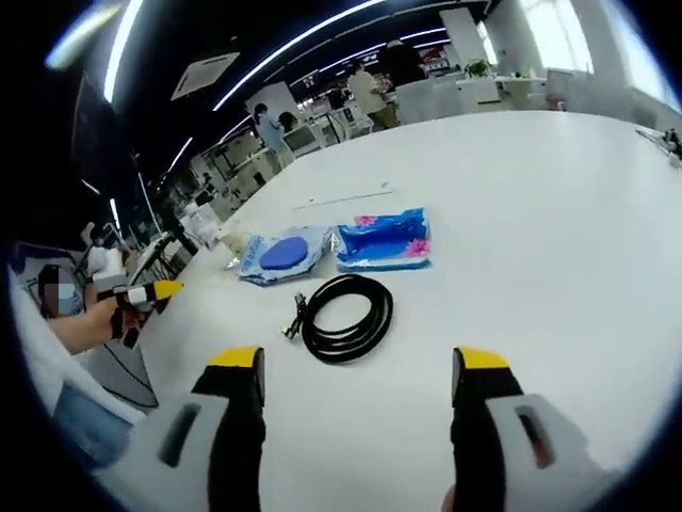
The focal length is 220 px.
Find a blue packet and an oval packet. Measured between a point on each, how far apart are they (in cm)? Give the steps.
Blue packet: at (384, 241), depth ≈ 30.2 cm
Oval packet: at (282, 256), depth ≈ 38.2 cm
Difference in the image plane ≈ 16.6 cm
Depth difference = 38.2 - 30.2 = 8.0 cm
Straight-line distance = sqrt(difference in the image plane^2 + depth difference^2) = sqrt(16.6^2 + 8.0^2) = 18.4 cm
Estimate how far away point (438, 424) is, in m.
0.12
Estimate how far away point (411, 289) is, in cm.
23.7
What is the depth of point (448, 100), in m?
1.12
